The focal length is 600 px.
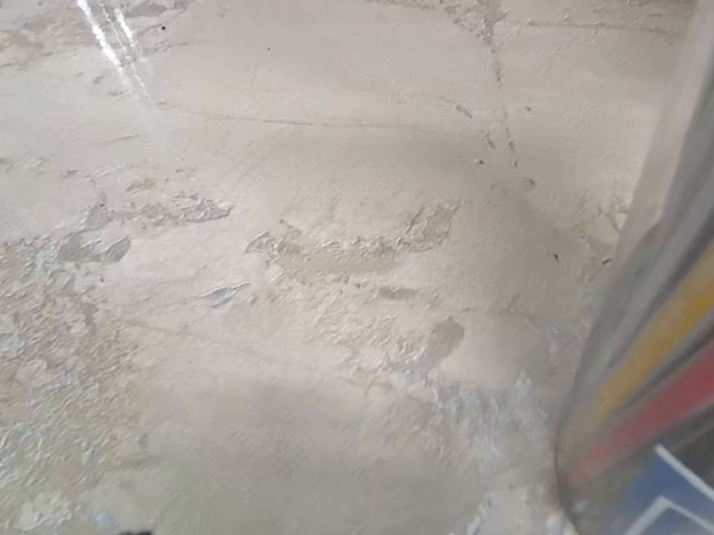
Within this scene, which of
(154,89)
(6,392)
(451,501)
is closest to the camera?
(451,501)

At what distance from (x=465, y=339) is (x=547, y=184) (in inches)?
2.65

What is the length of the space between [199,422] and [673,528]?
13.3 cm

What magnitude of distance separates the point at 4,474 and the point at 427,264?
0.443ft

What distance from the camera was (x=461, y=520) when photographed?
162 millimetres

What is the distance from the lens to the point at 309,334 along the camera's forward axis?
0.201 meters

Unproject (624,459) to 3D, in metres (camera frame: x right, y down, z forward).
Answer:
(0.051, 0.034, 0.111)

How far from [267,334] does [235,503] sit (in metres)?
0.048

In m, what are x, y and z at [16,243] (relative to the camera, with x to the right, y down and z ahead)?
(-0.121, -0.010, 0.243)

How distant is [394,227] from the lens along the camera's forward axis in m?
0.218

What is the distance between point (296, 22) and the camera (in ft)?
0.958

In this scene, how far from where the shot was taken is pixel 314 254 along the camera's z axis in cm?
21.7

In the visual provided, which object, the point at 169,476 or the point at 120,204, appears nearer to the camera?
the point at 169,476

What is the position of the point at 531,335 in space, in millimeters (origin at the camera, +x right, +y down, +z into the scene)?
(56, 20, 186)

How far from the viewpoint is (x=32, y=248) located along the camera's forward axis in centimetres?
24.0

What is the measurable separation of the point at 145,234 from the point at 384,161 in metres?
0.091

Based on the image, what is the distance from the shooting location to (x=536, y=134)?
23.0 cm

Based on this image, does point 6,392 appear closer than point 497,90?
Yes

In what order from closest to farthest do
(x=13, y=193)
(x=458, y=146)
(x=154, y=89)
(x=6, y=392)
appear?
(x=6, y=392) → (x=458, y=146) → (x=13, y=193) → (x=154, y=89)

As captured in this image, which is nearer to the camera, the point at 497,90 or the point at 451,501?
the point at 451,501

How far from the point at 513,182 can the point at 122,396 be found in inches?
5.72

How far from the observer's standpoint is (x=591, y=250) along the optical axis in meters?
0.197

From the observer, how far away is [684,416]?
8.8 cm
